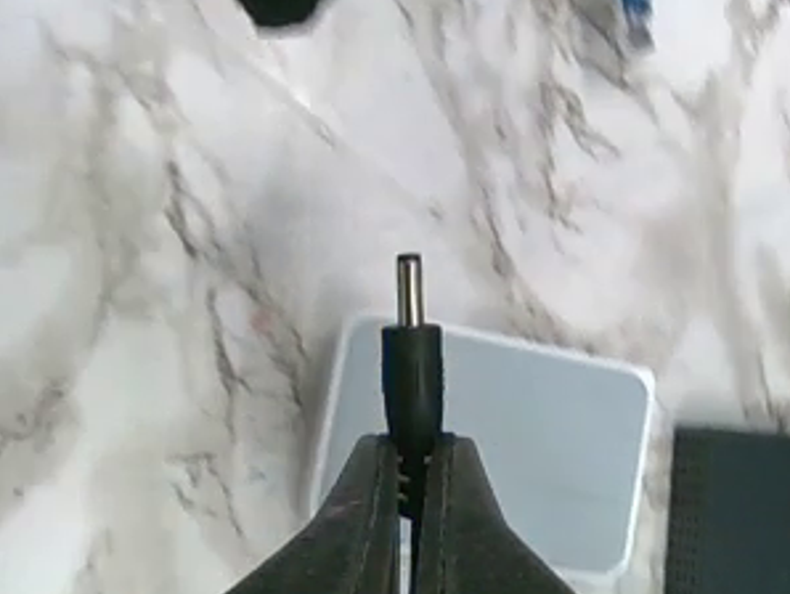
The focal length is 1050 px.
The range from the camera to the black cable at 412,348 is 0.14 m.
